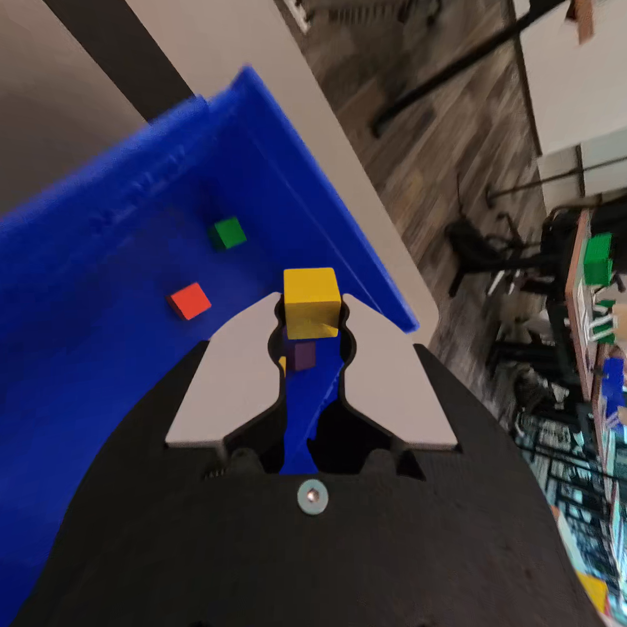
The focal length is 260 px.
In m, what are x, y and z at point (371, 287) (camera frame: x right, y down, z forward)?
(0.048, -0.021, 0.216)

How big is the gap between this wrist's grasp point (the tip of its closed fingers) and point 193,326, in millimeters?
118

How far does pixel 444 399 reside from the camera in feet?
0.241

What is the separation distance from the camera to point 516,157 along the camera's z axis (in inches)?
117.83

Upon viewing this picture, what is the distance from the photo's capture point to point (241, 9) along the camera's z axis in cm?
23.2

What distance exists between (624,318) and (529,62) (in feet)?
10.072

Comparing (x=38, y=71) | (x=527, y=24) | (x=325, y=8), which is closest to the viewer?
(x=38, y=71)

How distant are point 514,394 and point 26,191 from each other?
409.7cm

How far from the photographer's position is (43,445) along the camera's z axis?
0.159 meters

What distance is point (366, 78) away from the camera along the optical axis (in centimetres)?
140.4

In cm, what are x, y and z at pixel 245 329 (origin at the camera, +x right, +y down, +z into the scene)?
(-2.6, 0.6, 10.0)

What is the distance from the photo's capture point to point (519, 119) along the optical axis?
303.4cm

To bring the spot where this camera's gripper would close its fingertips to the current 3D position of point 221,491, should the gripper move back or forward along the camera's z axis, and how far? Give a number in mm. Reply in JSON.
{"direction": "back", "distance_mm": 94}

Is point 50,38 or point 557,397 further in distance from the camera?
point 557,397

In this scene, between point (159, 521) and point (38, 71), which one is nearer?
point (159, 521)

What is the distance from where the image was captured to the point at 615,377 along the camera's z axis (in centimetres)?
208.8

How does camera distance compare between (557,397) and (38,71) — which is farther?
(557,397)

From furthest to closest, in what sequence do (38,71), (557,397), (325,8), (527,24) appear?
(557,397) → (325,8) → (527,24) → (38,71)

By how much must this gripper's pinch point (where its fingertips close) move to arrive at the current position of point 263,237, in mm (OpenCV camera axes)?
(-44, -59, 89)

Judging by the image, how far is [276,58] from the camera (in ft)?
0.834

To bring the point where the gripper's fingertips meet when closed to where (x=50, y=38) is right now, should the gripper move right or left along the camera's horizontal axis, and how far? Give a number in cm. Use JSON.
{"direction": "left", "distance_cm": 15.8}

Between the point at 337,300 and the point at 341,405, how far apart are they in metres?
0.053

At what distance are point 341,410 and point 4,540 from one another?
22.4cm

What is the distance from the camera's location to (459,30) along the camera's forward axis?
2059 mm

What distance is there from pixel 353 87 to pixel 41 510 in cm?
178.4

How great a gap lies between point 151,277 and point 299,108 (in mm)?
227

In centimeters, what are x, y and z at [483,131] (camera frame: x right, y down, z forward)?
(154.5, -165.5, 239.1)
